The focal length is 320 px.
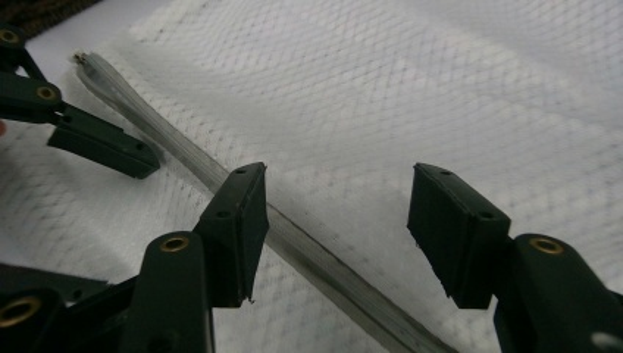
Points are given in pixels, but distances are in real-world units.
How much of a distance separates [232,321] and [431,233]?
0.085 meters

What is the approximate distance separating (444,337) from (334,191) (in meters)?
0.071

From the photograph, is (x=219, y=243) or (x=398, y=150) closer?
(x=219, y=243)

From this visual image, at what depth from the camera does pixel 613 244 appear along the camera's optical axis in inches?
5.04

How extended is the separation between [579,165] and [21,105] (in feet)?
0.771

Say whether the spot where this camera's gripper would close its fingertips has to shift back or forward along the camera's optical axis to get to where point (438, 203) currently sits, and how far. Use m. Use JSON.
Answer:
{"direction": "back", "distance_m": 0.025}

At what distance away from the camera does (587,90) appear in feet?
0.550

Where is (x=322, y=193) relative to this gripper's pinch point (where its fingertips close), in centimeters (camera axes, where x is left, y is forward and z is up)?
(0.4, 3.2, -0.1)

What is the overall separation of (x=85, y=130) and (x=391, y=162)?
13.5 centimetres

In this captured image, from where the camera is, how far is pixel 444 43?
0.182m

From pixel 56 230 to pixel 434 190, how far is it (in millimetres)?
160

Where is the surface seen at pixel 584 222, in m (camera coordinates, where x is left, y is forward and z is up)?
(-0.114, 0.133, -0.019)

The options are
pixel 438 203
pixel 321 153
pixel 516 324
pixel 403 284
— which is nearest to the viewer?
pixel 516 324

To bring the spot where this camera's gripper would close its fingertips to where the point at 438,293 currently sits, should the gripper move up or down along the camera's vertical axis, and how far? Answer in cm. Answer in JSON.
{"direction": "down", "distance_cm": 3.6}

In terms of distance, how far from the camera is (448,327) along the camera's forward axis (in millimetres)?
111

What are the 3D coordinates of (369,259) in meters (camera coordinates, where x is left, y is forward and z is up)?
(-0.024, 0.133, -0.035)

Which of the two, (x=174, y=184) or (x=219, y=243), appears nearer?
(x=219, y=243)

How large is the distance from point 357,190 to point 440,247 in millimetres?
63

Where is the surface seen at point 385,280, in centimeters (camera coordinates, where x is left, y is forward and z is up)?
(-3.0, 12.9, -4.2)

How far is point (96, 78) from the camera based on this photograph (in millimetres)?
171

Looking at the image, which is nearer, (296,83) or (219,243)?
(219,243)

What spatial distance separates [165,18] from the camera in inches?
8.17

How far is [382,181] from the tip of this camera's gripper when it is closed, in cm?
4.3

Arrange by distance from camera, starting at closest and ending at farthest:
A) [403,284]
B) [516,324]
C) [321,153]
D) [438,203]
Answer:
[516,324]
[438,203]
[403,284]
[321,153]

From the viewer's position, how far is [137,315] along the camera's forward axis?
4.8 cm

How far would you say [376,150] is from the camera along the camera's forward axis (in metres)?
0.157

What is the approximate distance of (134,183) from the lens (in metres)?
0.153
